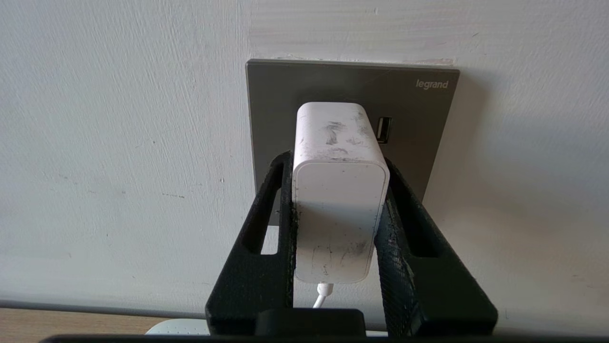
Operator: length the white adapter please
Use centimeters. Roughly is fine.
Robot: 7
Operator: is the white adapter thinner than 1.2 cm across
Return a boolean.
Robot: False
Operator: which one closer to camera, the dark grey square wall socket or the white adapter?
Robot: white adapter
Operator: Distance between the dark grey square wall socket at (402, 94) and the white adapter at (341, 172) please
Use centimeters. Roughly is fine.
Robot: 6
